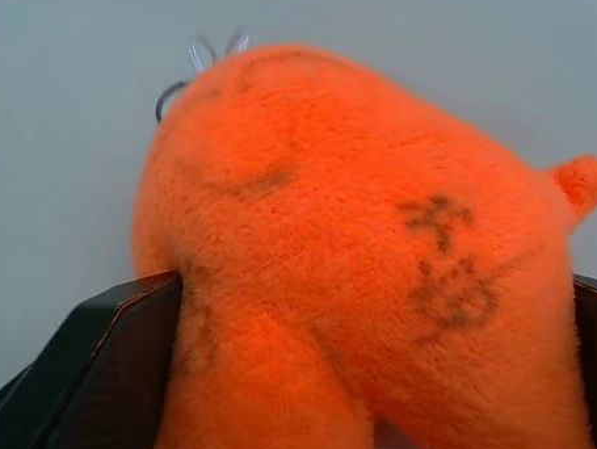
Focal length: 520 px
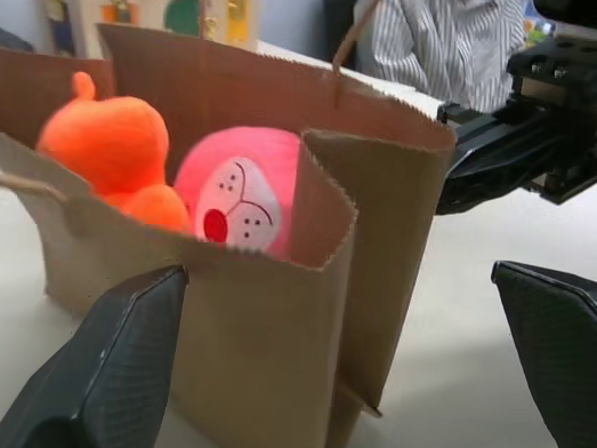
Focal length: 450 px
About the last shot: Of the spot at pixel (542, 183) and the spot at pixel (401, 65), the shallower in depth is the spot at pixel (542, 183).
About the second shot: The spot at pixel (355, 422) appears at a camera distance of 223 mm.
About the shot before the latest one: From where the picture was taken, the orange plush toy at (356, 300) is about 78 mm away.
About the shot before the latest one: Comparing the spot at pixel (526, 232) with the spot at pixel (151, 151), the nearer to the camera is the spot at pixel (526, 232).
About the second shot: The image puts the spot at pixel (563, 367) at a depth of 77 mm.
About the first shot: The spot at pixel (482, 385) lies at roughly 73 mm from the camera.
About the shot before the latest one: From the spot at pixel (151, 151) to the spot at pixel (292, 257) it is 41 mm.
